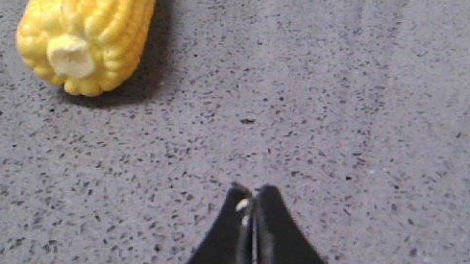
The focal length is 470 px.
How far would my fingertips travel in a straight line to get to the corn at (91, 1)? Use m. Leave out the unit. 0.122
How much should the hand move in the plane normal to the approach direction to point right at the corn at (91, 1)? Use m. left: 0.065, then up: 0.038
